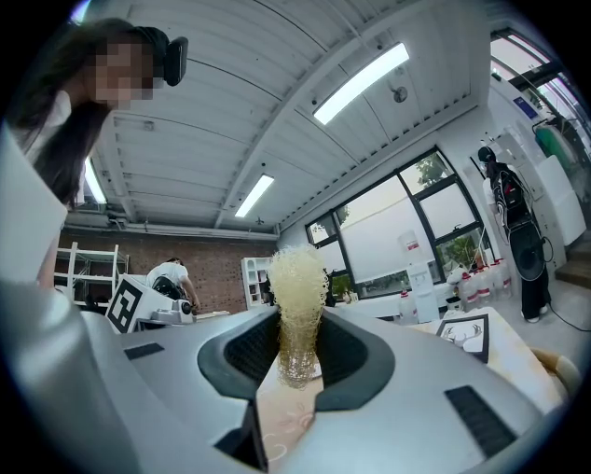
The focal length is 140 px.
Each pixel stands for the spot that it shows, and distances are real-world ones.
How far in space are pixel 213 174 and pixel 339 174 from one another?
242.8 centimetres

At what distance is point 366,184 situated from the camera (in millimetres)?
2744

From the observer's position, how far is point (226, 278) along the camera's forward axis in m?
3.207

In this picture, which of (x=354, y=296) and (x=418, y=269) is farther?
(x=354, y=296)

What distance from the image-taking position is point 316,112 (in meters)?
1.151

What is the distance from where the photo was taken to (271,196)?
3011mm

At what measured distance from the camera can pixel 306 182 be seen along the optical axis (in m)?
2.820

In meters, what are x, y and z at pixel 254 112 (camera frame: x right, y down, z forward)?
(-0.506, -1.510, 1.341)

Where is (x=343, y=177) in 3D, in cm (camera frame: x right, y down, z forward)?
(103.1, -127.6, 280.4)

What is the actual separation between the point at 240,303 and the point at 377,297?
3124 mm

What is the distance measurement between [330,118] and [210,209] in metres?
2.929

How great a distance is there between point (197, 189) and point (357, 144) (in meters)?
3.013

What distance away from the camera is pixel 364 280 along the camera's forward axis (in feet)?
8.911

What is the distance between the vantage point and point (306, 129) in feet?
5.581

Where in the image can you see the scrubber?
[295, 287]

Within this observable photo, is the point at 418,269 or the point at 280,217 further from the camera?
the point at 280,217

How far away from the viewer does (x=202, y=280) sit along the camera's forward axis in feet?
9.342

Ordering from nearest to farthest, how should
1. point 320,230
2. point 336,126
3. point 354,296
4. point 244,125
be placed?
1. point 244,125
2. point 336,126
3. point 354,296
4. point 320,230
